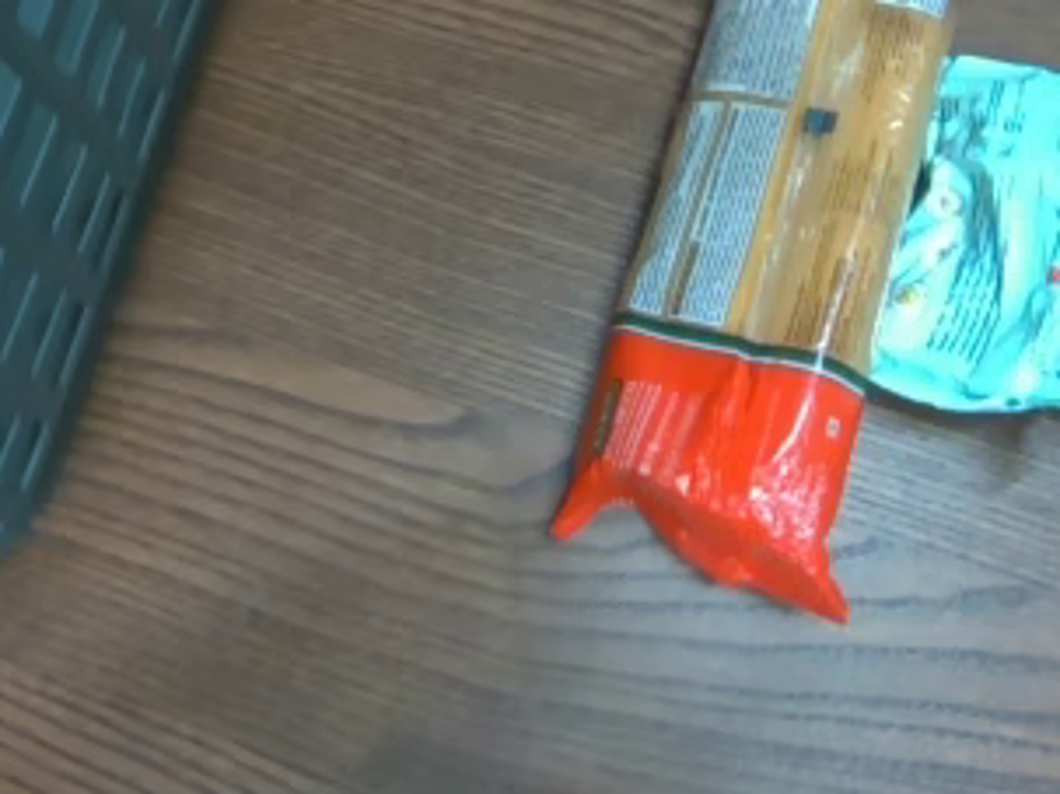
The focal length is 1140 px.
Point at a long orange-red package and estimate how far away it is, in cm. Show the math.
Position in the image: (729, 400)
Edge pixels: (676, 130), (912, 180)
Size in the image = sqrt((912 - 676)^2 + (180 - 130)^2) = 241 px
True size: about 7.5 cm
Distance = focal length * true size / size in the image = 1140 * 7.5 / 241 = 35.5 cm
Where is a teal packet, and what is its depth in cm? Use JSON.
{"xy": [991, 337], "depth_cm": 33.7}
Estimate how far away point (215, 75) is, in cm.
41.2
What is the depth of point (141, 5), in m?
0.321
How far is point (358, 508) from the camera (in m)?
0.364
